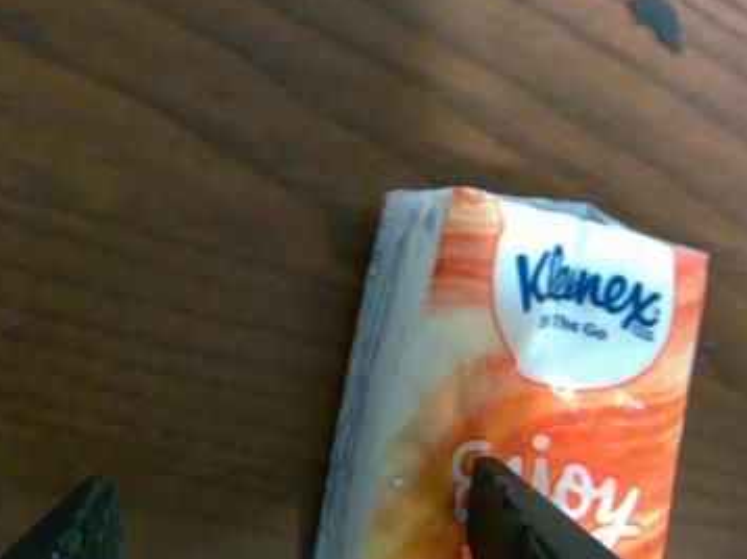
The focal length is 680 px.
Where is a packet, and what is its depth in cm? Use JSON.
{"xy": [533, 307], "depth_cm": 9.8}
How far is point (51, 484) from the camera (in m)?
0.101
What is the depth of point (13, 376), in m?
0.099
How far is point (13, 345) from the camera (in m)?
0.099
